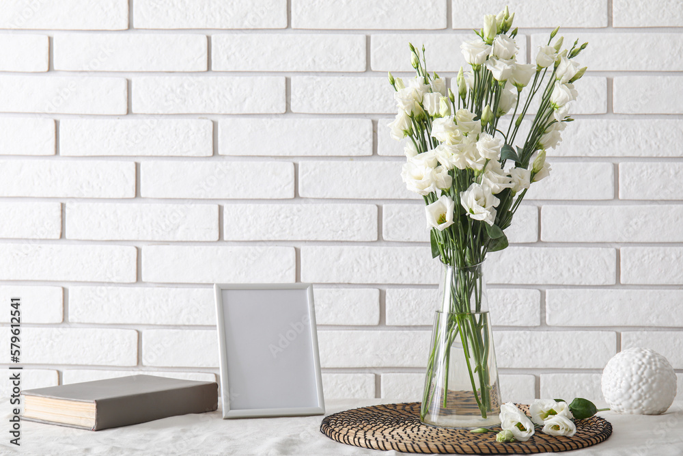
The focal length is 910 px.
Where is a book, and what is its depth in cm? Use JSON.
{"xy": [118, 401], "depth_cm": 134.1}
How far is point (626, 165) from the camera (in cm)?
163.6
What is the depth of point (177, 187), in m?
1.671
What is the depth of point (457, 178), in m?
1.301
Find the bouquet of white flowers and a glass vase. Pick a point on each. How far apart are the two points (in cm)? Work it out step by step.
Bouquet of white flowers: pixel (481, 158), depth ≈ 125.9 cm
Glass vase: pixel (461, 356), depth ≈ 131.5 cm
Difference across the image ≈ 28.3 cm
Depth difference = 131.5 - 125.9 = 5.6 cm
Straight-line distance = √(difference across the image² + depth difference²) = √(28.3² + 5.6²) = 28.8 cm
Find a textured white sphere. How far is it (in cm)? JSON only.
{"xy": [638, 382], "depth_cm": 142.2}
